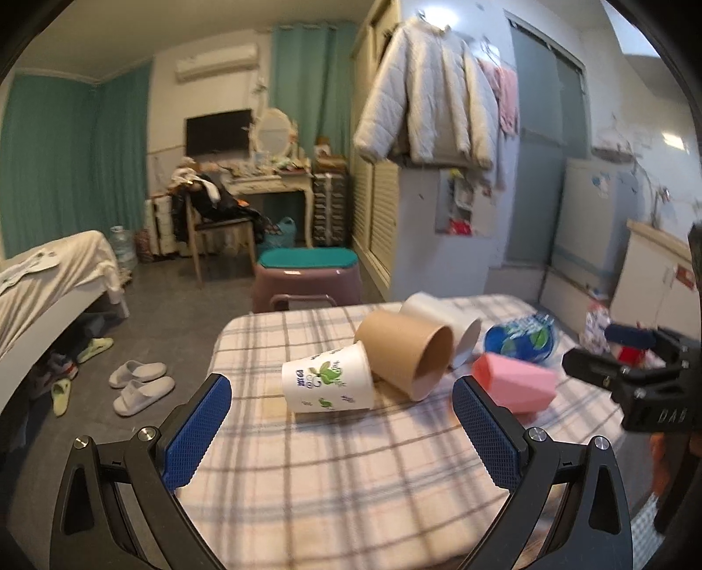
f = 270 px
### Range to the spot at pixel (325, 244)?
240.5 centimeters.

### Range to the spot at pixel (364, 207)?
207.1 centimeters.

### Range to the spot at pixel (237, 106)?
204.5 centimeters.

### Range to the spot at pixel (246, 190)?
209.7 centimeters.

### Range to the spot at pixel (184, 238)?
161.0 centimeters.

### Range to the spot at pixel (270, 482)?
18.9 centimeters.

